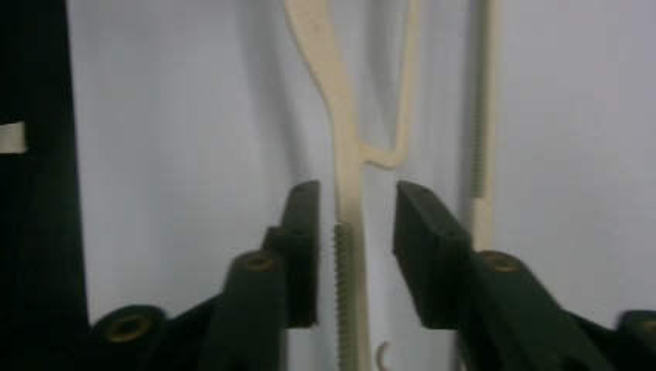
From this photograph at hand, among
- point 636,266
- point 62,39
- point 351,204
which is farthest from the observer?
point 62,39

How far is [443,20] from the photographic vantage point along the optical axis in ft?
0.598

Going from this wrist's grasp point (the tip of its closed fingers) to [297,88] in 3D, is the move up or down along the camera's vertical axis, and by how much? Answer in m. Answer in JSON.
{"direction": "up", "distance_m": 0.059}

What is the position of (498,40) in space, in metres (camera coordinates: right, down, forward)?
(0.092, -0.078, 0.179)

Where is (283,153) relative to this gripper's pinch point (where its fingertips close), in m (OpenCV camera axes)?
(-0.030, -0.025, 0.055)

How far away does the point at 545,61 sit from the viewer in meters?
0.177

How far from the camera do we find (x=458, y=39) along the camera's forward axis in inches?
7.05

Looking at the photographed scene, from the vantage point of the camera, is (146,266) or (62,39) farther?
(62,39)

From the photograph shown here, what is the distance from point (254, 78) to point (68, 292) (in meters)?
0.137

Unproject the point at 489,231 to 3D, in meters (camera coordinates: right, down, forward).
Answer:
(0.077, 0.021, 0.157)

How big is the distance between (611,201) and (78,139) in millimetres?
267

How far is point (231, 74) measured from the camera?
0.178 metres

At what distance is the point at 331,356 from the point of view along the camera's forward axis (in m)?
0.140

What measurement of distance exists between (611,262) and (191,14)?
24.7 centimetres

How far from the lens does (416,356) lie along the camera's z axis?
14.5 centimetres

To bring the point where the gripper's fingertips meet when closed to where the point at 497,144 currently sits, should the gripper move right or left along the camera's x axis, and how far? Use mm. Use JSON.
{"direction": "right", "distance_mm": 76}

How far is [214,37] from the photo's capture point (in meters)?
0.183

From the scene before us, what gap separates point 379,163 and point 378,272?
5.2cm

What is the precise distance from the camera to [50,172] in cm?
16.8

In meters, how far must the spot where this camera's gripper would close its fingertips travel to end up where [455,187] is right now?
0.074

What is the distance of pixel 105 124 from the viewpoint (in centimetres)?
17.3

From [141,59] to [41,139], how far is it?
0.065 meters

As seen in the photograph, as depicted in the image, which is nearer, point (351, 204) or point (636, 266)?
point (351, 204)

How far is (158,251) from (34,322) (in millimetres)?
63

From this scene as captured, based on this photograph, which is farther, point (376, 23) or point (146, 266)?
point (376, 23)

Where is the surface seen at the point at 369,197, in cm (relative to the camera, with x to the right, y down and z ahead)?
(2.0, 0.5, 16.2)

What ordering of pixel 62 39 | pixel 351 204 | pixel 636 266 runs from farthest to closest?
1. pixel 62 39
2. pixel 636 266
3. pixel 351 204
